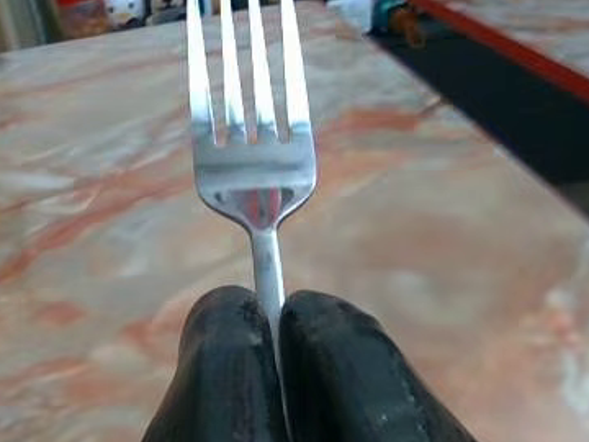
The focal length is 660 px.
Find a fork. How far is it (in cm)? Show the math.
Position in the image: (257, 180)
Opposite edges: (193, 166), (315, 152)
Apparent size = √((315 − 193)² + (166 − 152)²) = 123 px
True size ≈ 2.3 cm
Distance from the camera = focal length × true size ÷ apparent size = 660 × 2.3 ÷ 123 = 12.3 cm
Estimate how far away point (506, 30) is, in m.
0.480
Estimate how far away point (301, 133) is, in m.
0.127
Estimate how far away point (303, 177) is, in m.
0.123
